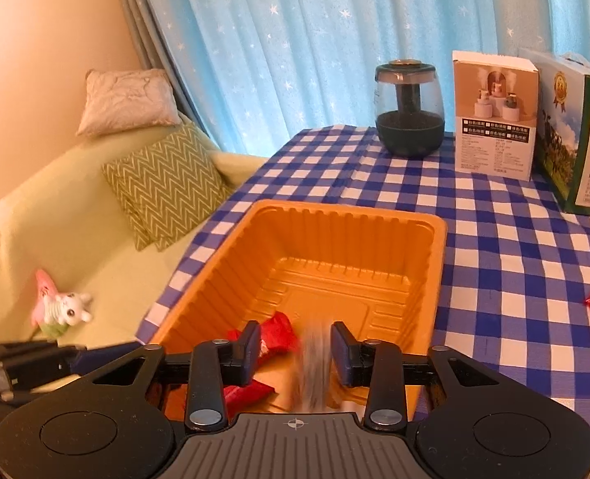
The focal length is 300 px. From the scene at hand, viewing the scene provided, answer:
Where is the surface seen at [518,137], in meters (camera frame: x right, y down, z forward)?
(0.335, -0.158, 0.356)

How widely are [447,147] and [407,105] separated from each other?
4.55 inches

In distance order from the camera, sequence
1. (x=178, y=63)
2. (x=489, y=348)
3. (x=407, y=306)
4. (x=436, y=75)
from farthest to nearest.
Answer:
(x=178, y=63) > (x=436, y=75) > (x=407, y=306) > (x=489, y=348)

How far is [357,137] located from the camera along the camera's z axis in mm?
621

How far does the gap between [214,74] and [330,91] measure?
0.531 metres

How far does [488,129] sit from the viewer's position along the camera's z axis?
378 millimetres

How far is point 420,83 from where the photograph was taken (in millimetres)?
435

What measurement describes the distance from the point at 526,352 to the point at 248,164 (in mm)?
1060

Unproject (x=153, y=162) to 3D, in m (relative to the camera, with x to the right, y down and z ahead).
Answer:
(-0.528, -0.294, 1.044)

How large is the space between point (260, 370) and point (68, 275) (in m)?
1.134

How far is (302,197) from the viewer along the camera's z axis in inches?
18.65

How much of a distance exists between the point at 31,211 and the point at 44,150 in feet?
1.127

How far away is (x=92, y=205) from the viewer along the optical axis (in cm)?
101.1

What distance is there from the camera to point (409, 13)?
1.784ft

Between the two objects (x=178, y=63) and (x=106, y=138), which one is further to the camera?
(x=178, y=63)

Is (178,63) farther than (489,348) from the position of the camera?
Yes

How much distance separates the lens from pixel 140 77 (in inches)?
43.52

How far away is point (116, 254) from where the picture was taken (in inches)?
44.30

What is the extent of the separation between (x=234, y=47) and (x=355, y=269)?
1.011 metres

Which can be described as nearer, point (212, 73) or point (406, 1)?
point (406, 1)

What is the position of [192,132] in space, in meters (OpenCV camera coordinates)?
(-0.414, -0.439, 1.158)

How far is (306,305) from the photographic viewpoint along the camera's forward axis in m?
0.316

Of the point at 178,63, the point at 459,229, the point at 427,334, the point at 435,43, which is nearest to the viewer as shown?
the point at 427,334
